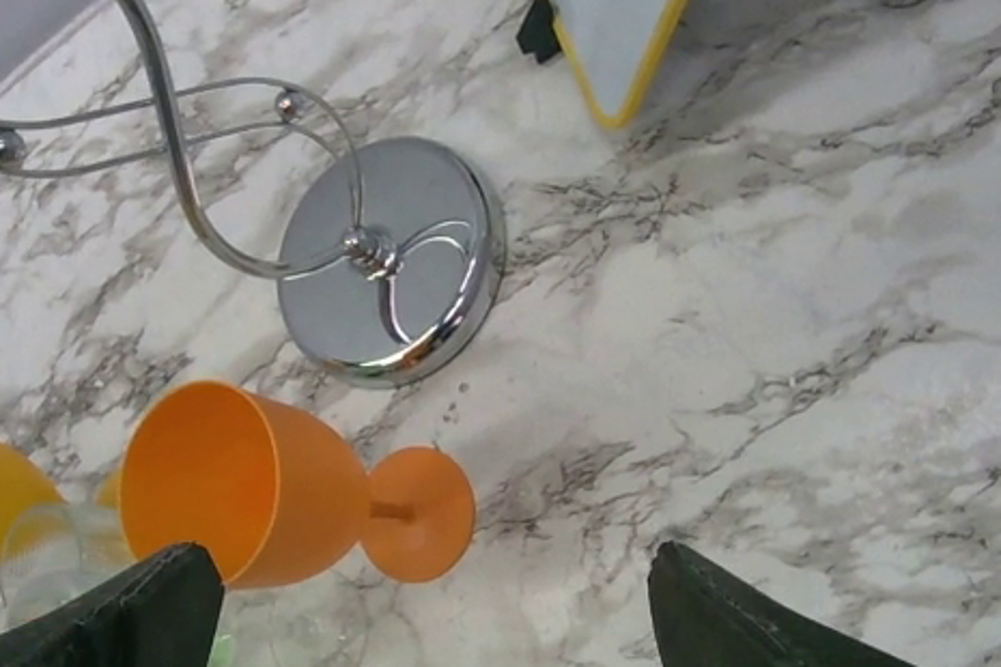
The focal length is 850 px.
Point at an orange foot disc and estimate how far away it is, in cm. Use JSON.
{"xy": [414, 547], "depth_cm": 46.3}
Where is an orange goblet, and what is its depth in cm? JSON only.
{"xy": [231, 472], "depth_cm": 36.5}
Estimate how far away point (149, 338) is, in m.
0.59
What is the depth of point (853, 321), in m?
0.38
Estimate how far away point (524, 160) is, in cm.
46.8
